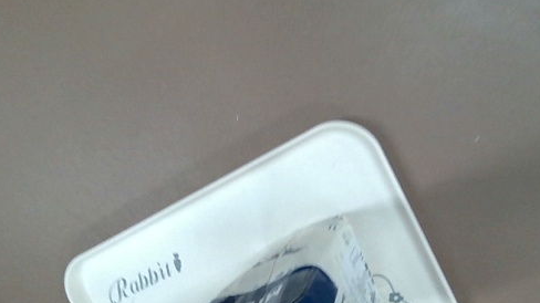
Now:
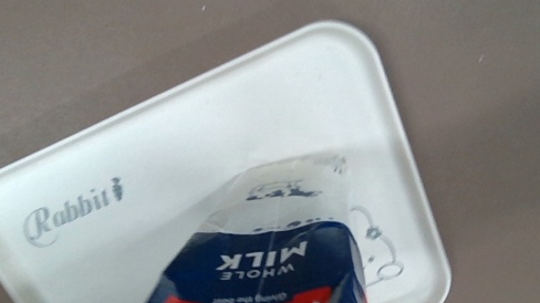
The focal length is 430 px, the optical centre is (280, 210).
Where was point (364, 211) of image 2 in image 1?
[385, 277]
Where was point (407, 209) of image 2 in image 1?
[424, 274]
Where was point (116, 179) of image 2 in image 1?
[176, 254]
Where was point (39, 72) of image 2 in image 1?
[119, 174]
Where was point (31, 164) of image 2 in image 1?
[114, 244]
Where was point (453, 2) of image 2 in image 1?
[443, 94]
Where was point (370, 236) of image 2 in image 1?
[392, 300]
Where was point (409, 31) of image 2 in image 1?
[407, 121]
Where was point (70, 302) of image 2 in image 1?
out of view
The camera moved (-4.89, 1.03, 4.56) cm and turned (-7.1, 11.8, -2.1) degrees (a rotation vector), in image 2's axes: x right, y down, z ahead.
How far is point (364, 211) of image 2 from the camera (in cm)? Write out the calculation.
Match in image 1: (385, 277)
Lens distortion: small
With the camera's turn undone = (385, 277) rotated by (7.1, -11.8, 2.1) degrees = (292, 224)
Parallax in x = 292 − 364 = -72 px
Pixels from centre = 292 − 280 = 12 px
Depth = (focal length × move right − pixels from centre × move ahead) / parallax = (430 × (-4.89) − 12 × 4.56) / (-72) = (-2102.7 − 54.72) / (-72) = -2157.42 / (-72) = 30.0 cm
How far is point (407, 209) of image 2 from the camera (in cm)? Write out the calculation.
Match in image 1: (424, 274)
Lens distortion: small
With the camera's turn undone = (424, 274) rotated by (7.1, -11.8, 2.1) degrees = (328, 222)
Parallax in x = 328 − 407 = -79 px
Pixels from centre = 328 − 280 = 48 px
Depth = (focal length × move right − pixels from centre × move ahead) / parallax = (430 × (-4.89) − 48 × 4.56) / (-79) = (-2102.7 − 218.88) / (-79) = -2321.58 / (-79) = 29.4 cm
